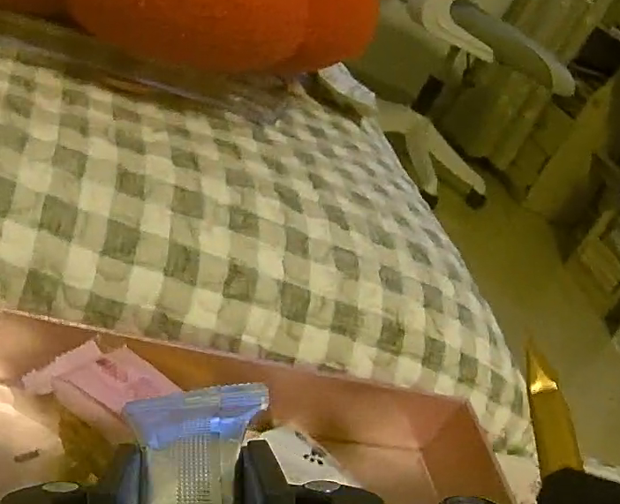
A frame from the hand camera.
Q1. depth of the surface at (203,112)
Report lengths in cm. Tell me briefly.
A1. Maybe 41.1 cm.

Q2. How far away does the surface at (571,83) sit from the point where this was shot in cm? Tell me briefly.
A2. Looks like 158.9 cm.

Q3. Report the depth value at the surface at (184,331). Report lengths in cm. Tell me briefly.
A3. Looks like 29.8 cm.

Q4. What depth does the camera see the surface at (335,264) at in cm? Tell me briefly.
A4. About 35.3 cm from the camera.

